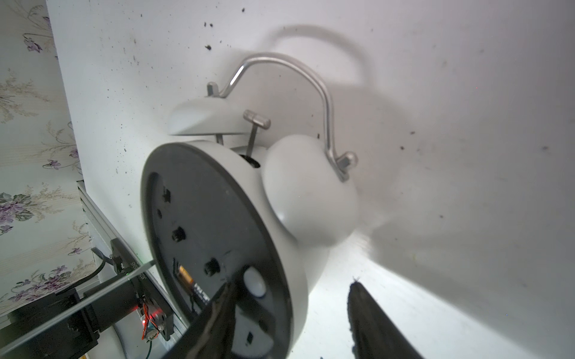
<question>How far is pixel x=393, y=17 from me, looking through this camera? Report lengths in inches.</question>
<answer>3.2 inches</answer>
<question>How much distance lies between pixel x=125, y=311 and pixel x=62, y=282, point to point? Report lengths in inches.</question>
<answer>16.1 inches</answer>
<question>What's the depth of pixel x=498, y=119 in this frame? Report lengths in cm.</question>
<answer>7.1 centimeters</answer>
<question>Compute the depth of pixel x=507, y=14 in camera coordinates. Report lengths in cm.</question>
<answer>6.4 centimeters</answer>
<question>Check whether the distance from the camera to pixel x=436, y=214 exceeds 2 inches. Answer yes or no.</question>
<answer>yes</answer>
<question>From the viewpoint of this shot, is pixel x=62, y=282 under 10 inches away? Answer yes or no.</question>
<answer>no</answer>
